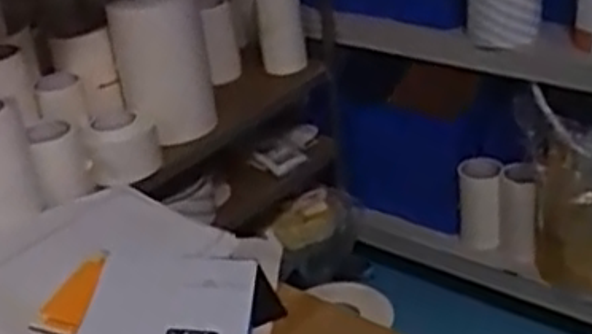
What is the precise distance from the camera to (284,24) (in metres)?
1.93

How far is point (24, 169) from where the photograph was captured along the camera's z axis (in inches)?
57.90

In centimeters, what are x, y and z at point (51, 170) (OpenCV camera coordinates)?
(-41.4, 0.7, 152.3)

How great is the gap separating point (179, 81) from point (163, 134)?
0.11 meters

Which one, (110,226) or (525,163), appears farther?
(525,163)

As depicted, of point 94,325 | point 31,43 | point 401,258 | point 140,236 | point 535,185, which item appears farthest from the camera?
point 401,258

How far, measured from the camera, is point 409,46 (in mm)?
1869

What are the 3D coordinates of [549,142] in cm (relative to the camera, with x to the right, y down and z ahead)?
(52.0, -5.1, 188.2)

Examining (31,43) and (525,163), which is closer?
(31,43)

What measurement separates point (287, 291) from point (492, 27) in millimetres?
769

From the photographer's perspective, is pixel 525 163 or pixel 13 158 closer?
pixel 13 158

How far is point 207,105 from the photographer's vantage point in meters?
1.82

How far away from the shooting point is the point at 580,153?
1.83 meters

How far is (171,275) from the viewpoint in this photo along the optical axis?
129.9 centimetres

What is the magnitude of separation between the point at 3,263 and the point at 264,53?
0.83 metres

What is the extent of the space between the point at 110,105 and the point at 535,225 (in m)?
0.96

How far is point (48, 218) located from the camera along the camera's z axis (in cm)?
145.5

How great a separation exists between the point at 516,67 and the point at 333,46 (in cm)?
42.7

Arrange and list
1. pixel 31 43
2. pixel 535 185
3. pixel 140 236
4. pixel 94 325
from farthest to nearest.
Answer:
pixel 535 185, pixel 31 43, pixel 140 236, pixel 94 325

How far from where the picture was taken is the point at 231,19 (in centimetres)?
197.0

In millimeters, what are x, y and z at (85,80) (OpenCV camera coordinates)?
(-407, -167, 1734)

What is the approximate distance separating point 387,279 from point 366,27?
2.359 feet

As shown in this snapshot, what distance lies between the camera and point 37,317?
120.5 centimetres
